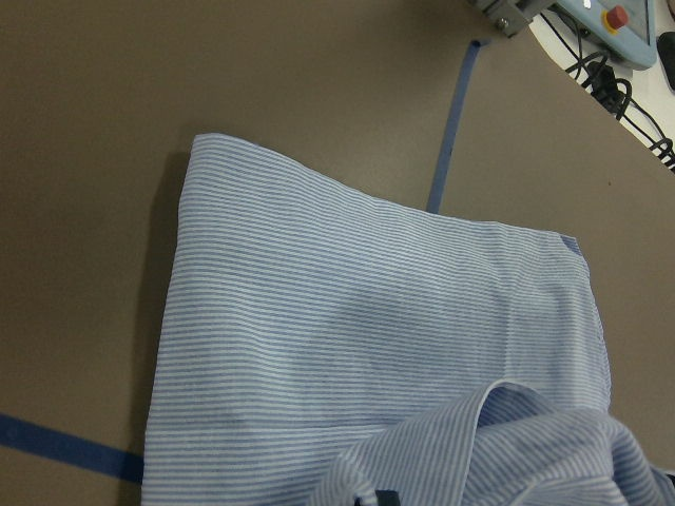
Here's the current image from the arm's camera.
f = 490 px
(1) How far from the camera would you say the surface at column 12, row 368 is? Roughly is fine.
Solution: 20 cm or so.
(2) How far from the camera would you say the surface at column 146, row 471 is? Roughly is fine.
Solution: 20 cm or so.
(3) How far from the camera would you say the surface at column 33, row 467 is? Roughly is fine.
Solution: 19 cm or so.
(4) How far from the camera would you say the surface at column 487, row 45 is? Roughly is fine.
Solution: 42 cm or so.
